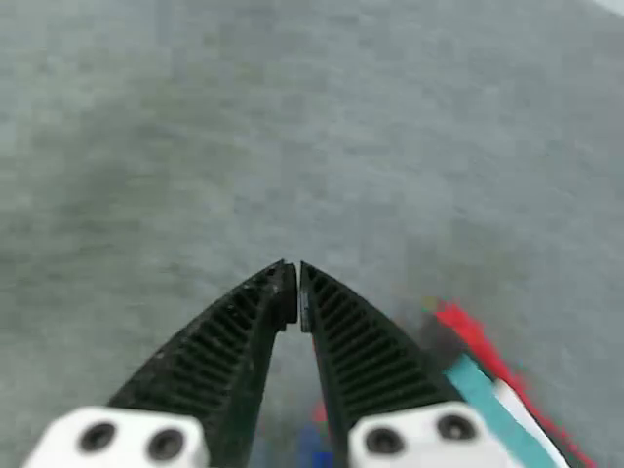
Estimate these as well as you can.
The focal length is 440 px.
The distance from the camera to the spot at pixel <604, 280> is 15.9 inches.
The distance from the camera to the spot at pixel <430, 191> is 14.8 inches.
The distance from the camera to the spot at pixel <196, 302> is 12.3 inches.
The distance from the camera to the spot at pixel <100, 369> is 11.4 inches.
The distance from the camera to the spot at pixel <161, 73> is 13.4 inches.
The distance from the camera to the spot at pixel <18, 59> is 12.4 inches.
